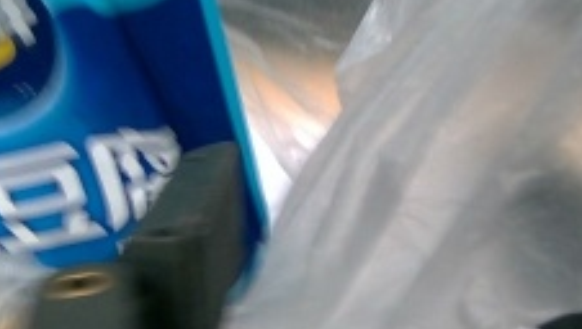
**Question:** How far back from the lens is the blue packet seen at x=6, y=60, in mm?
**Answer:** 181

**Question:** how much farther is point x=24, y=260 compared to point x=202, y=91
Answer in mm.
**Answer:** 30

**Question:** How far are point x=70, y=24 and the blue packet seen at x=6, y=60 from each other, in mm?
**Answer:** 27

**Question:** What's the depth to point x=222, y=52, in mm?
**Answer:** 177

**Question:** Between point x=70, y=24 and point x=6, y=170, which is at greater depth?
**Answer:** point x=6, y=170

